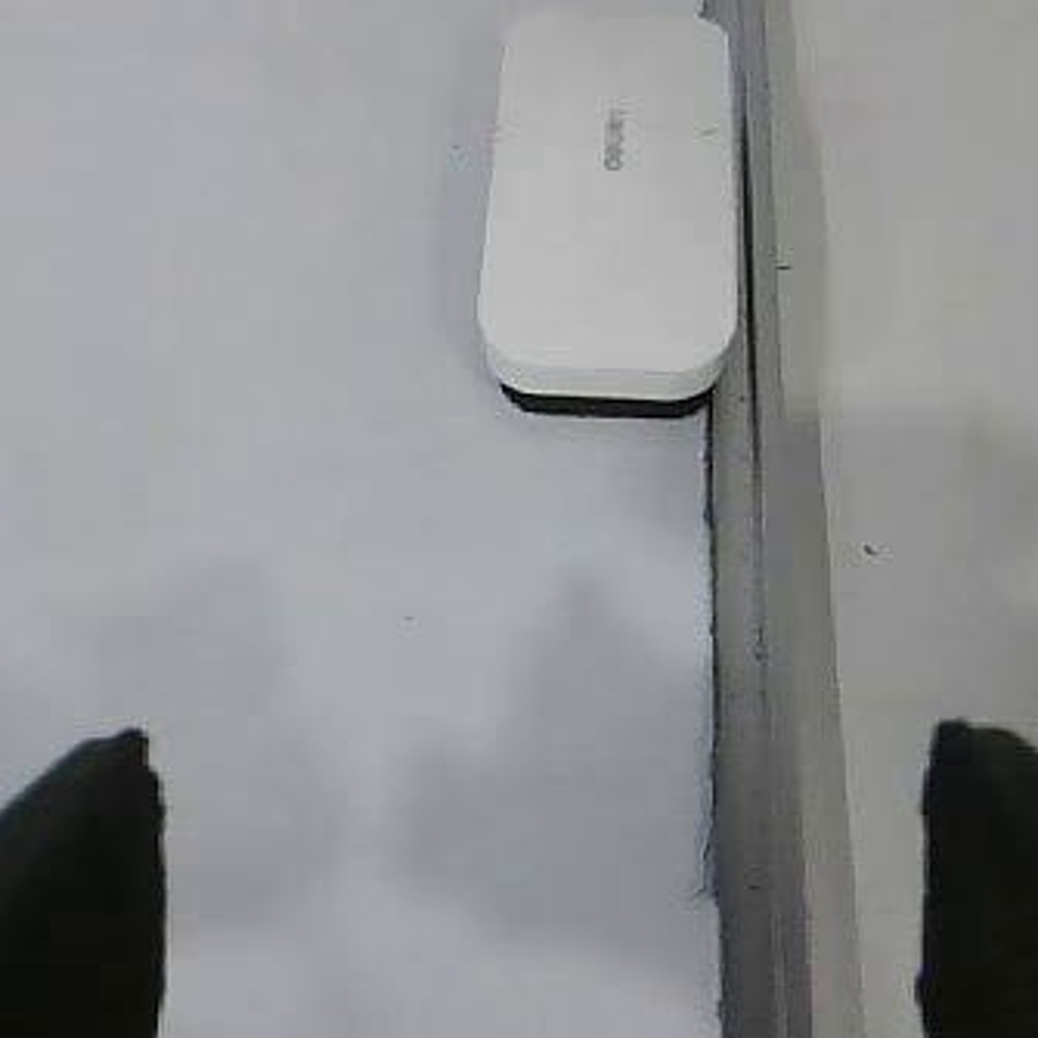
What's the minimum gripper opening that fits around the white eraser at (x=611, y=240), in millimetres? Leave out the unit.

61

